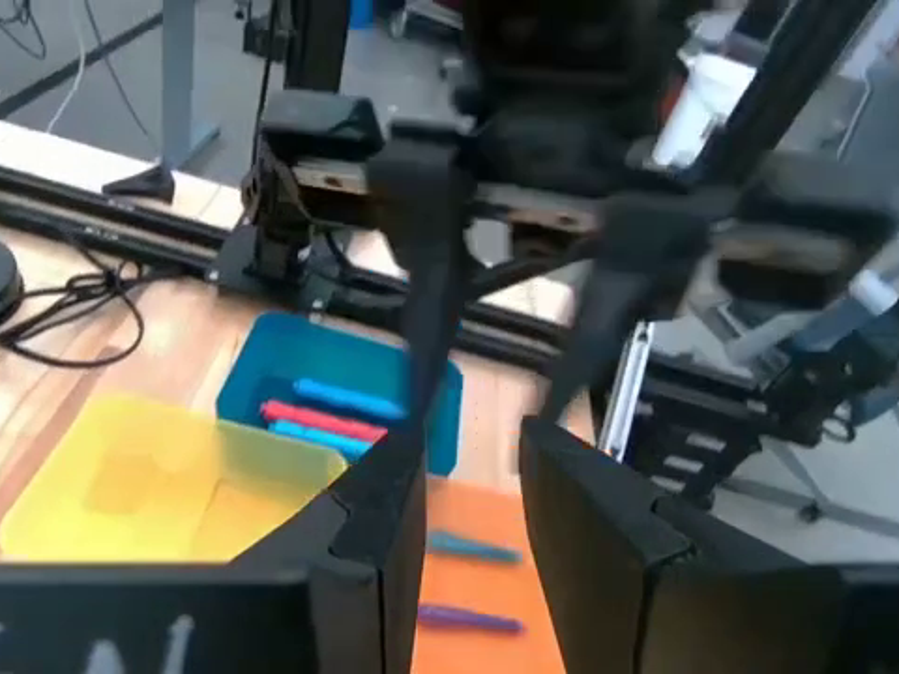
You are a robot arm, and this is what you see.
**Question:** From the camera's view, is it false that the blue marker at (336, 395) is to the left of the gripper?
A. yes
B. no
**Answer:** B

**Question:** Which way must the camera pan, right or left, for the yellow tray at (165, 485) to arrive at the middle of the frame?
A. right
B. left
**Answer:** B

